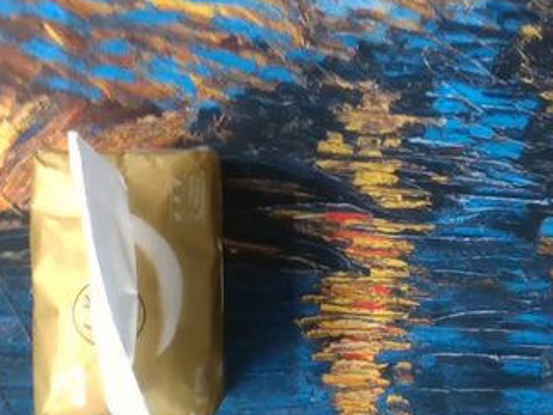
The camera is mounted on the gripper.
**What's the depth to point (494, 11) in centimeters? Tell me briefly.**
Somewhere near 42.9 centimetres.

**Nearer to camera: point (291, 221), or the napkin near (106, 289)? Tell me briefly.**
The napkin near (106, 289) sits closer.

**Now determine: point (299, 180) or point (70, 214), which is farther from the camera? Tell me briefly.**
Point (299, 180).

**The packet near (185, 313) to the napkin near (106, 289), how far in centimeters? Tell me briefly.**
5.5 centimetres

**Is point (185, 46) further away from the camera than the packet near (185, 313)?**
yes

